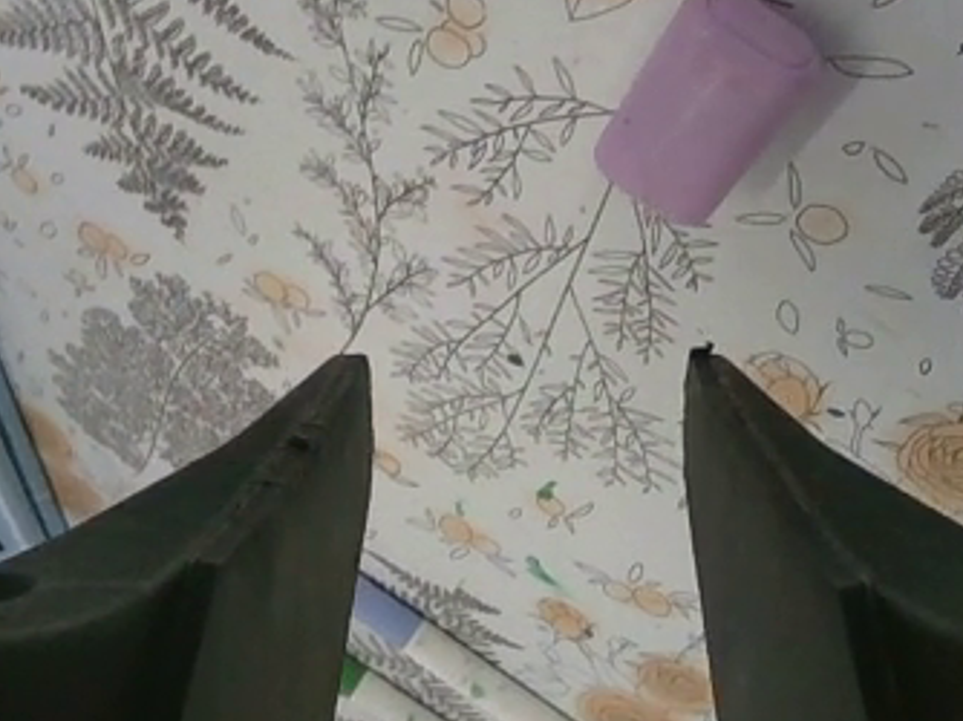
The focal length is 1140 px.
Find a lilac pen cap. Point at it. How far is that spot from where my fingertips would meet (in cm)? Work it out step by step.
Where the fingertips would meet: pixel (529, 386), depth ≈ 14.9 cm
Lilac pen cap: pixel (704, 102), depth ≈ 18.2 cm
Ahead = object depth - fingertip depth = 18.2 - 14.9 = 3.3 cm
Right of the fingertips ≈ 2.8 cm
Down from the fingertips ≈ -4.1 cm
Total distance = √(ahead² + right² + down²) = √(3.3² + 2.8² + (-4.1)²) = 6.0 cm
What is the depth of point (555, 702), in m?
0.381
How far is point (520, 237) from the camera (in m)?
0.241
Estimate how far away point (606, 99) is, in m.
0.207
